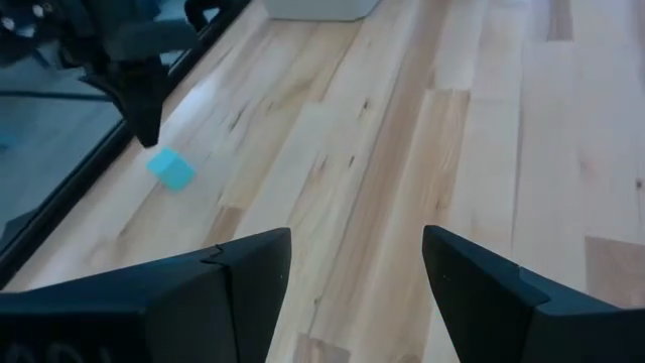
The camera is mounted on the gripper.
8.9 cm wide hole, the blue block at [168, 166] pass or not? Yes.
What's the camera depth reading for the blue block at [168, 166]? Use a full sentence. By my estimate, the blue block at [168, 166] is 33.2 cm from the camera.
